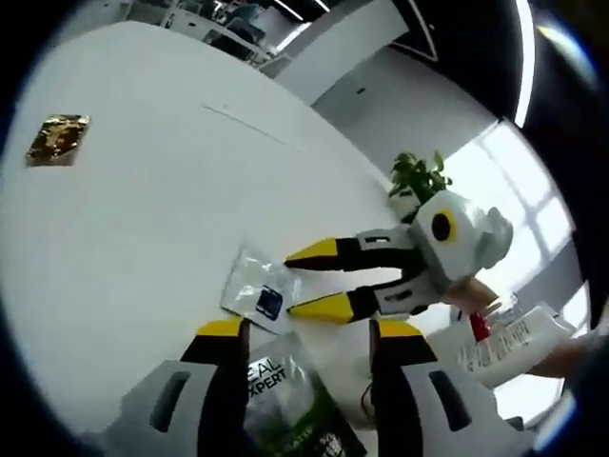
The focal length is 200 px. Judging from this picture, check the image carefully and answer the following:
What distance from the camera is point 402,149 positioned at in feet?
7.36

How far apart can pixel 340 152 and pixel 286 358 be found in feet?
2.19

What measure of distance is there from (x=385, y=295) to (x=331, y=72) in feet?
9.47

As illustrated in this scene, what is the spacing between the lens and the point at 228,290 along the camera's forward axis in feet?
0.42

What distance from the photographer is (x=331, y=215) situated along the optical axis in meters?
0.32

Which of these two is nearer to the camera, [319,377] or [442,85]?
[319,377]

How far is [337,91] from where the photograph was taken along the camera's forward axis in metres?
2.86

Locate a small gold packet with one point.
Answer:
(57,138)

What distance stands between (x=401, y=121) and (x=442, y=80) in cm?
104.2

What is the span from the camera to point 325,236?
26.7 centimetres

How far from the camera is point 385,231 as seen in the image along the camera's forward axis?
19.5 centimetres

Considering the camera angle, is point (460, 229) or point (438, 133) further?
point (438, 133)

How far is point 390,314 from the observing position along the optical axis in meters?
0.14

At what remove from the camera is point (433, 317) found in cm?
48.5

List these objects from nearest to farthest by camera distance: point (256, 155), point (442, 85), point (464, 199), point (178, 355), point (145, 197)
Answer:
1. point (178, 355)
2. point (145, 197)
3. point (464, 199)
4. point (256, 155)
5. point (442, 85)

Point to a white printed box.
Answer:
[509,343]

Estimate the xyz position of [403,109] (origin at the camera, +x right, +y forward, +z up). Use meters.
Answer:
(1.319, 2.207, 1.652)

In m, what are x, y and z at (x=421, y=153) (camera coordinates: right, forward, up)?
(1.394, 2.100, 0.926)

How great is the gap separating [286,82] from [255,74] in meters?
2.00
